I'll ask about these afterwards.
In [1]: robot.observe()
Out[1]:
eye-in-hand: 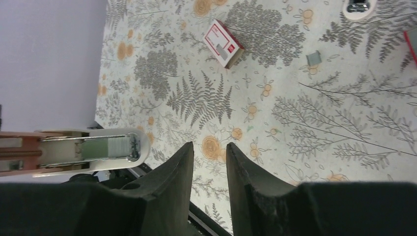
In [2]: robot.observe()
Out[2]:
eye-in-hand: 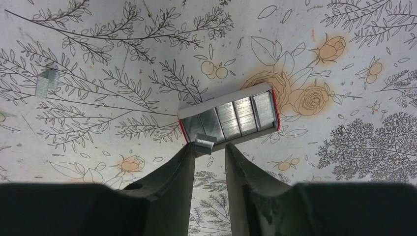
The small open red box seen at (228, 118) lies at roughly 6.1 inches from the camera.
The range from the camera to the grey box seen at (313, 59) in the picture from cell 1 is 9.6 inches.
